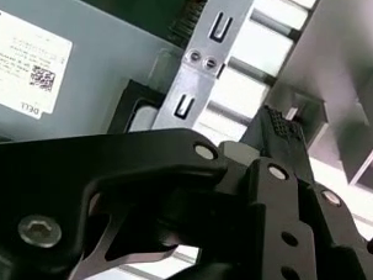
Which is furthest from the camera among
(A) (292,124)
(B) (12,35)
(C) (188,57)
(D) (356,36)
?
(D) (356,36)

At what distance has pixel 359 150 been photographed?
36.8 cm

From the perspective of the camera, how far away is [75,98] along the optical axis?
9.00 inches

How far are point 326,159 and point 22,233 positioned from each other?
357 mm

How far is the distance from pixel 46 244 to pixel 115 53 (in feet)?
0.495

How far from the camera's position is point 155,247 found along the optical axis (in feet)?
0.362

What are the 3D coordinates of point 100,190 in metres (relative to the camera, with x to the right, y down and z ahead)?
(-0.016, 0.010, 0.093)

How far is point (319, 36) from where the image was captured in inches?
13.93

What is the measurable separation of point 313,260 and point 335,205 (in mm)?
38

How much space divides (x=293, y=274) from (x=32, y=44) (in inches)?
6.80

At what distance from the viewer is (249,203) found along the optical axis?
106mm

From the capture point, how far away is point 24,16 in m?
0.214

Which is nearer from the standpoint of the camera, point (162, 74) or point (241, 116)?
point (162, 74)

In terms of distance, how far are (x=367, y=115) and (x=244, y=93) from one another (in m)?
0.098

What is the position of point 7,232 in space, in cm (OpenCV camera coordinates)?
(-2.6, 1.4, 7.4)

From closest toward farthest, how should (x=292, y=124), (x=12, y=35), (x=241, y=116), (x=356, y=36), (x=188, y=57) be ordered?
(x=292, y=124) → (x=188, y=57) → (x=12, y=35) → (x=356, y=36) → (x=241, y=116)

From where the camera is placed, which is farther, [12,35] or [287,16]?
[287,16]

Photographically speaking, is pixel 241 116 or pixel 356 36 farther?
pixel 241 116

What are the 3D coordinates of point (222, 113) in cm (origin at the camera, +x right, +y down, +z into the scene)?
(3.0, -2.1, 40.0)

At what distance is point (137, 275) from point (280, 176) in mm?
385

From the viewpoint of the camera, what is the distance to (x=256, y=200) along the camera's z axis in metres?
0.102

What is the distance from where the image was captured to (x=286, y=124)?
0.162 m

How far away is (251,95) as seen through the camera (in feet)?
1.275
